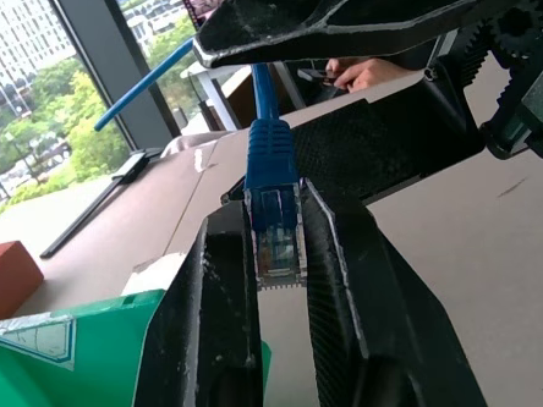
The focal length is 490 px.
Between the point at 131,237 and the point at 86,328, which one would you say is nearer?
the point at 86,328

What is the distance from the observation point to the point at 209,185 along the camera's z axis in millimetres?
538

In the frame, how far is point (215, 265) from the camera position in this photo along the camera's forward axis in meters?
0.071

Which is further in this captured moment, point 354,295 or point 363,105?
point 363,105

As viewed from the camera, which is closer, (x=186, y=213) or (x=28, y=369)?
(x=28, y=369)

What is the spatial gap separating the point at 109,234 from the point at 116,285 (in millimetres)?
121

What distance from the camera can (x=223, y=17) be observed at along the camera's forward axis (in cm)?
8.0

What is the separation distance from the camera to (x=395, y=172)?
12.5 cm

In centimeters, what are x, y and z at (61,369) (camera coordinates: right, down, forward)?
(-11.6, 9.2, 26.0)

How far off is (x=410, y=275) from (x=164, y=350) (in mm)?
35

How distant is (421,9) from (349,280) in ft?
0.144

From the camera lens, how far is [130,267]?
0.450 metres

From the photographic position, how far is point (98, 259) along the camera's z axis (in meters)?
0.491

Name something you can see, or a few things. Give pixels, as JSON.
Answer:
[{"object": "blue-clear plug", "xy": [275, 245]}]

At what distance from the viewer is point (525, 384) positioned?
21.3 centimetres

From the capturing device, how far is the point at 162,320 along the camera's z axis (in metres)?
0.066

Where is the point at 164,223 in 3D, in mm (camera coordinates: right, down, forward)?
(-112, 20, 500)
